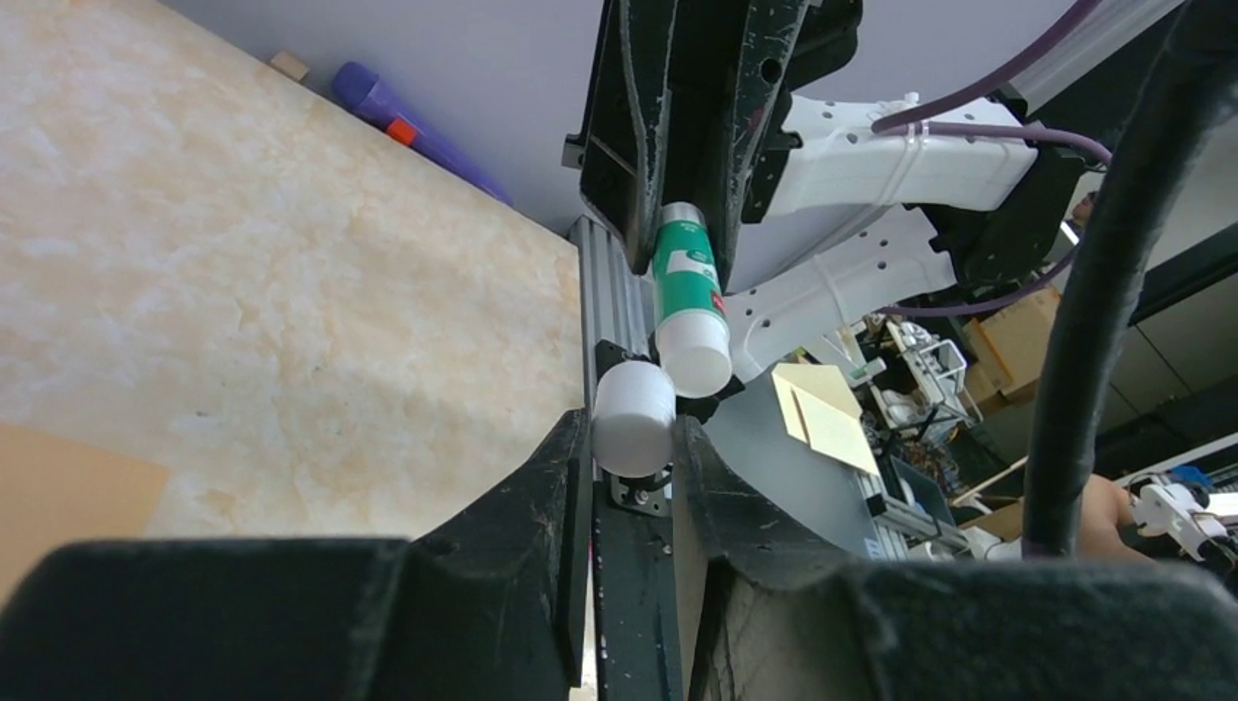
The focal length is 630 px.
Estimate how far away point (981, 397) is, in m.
4.079
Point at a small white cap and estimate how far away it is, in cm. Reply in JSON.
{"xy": [694, 335], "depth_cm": 15.8}
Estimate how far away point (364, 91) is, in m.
0.651
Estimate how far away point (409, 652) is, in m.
0.043
